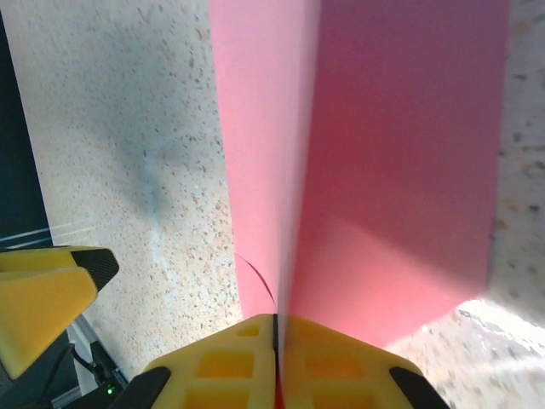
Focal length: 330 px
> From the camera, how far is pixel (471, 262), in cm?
9.5 centimetres
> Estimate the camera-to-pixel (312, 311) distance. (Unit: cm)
13.2 centimetres
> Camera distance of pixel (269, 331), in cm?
7.8 centimetres
